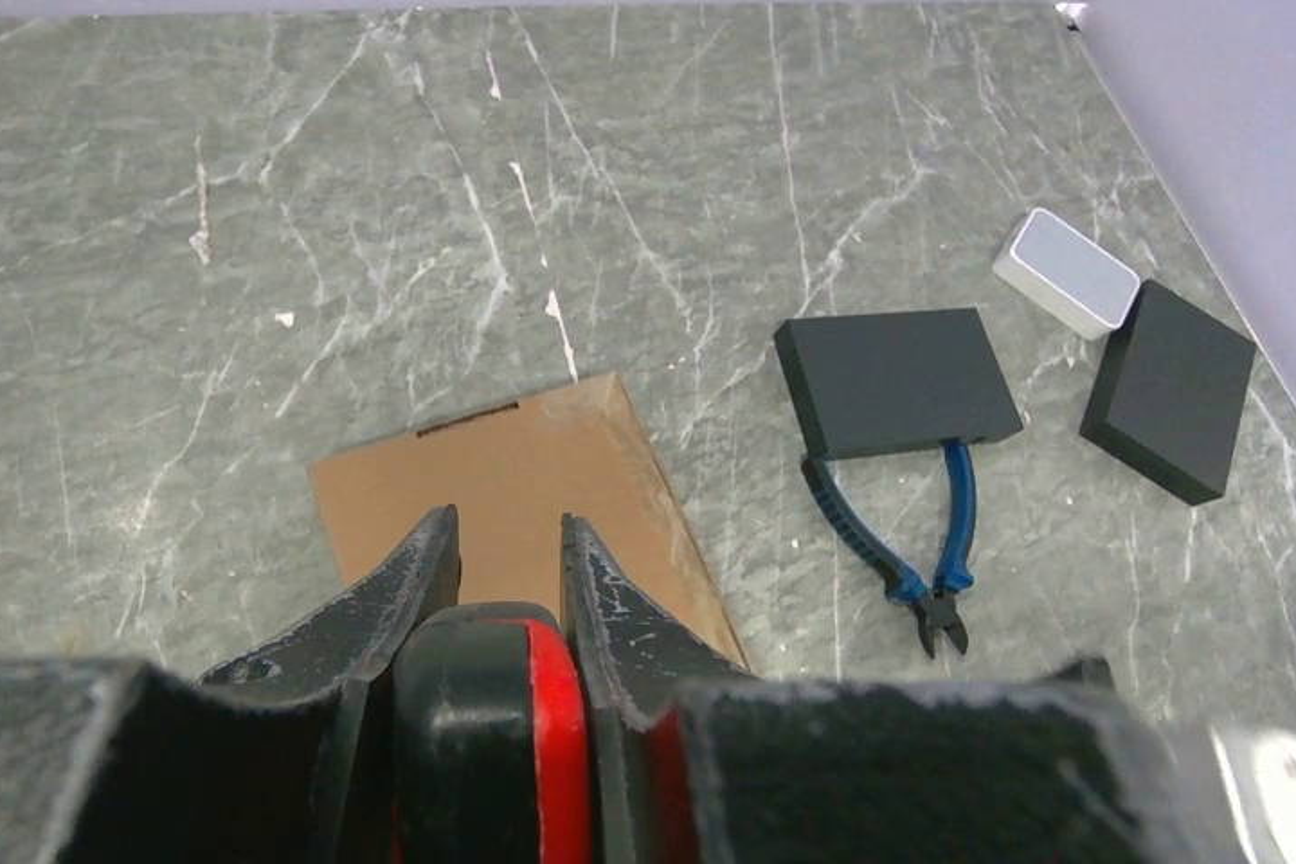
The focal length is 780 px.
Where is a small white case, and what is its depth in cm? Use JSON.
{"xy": [1055, 265], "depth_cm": 61.5}
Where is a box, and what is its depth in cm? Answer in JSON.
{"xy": [546, 458], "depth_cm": 46.7}
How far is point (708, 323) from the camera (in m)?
0.559
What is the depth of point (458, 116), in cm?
58.7
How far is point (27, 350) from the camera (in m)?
0.463
